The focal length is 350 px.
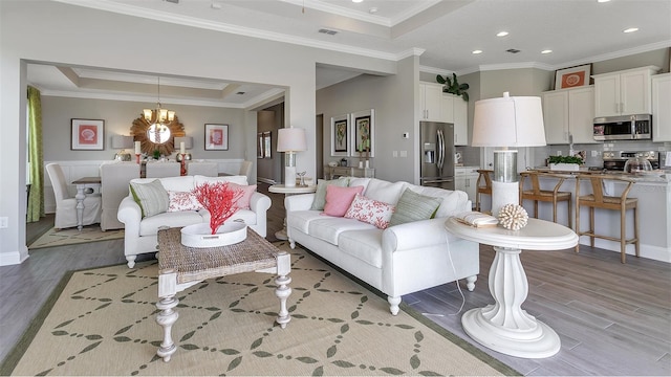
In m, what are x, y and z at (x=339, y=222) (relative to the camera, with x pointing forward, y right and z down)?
(3.33, 0.03, 0.32)

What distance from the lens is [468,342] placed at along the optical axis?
207 centimetres

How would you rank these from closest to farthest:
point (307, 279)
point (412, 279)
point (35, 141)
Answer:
point (412, 279) → point (307, 279) → point (35, 141)

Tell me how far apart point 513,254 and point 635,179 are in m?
2.50

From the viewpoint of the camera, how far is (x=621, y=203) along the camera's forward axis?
3.58 meters

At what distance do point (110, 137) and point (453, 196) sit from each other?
8.04 meters

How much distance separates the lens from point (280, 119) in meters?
10.9

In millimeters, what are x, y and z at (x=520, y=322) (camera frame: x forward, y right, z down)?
(2094, 1109, 801)

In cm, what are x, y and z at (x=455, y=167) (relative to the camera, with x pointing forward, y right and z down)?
(660, 227, -41)

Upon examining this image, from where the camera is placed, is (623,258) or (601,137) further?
(601,137)

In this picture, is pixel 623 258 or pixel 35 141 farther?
pixel 35 141

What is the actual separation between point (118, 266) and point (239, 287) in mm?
1507

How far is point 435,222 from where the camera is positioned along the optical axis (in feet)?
8.53

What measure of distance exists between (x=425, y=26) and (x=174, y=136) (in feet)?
22.1

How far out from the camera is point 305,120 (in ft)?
17.3

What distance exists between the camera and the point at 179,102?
877cm

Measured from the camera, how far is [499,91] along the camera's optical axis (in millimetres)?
6648

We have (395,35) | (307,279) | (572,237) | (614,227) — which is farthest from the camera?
(395,35)

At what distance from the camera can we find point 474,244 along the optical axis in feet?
9.25

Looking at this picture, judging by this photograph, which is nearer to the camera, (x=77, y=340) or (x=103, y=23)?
(x=77, y=340)

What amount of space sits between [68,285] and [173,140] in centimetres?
631

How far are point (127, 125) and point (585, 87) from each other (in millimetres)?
9434

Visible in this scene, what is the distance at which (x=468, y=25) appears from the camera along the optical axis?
4.52m
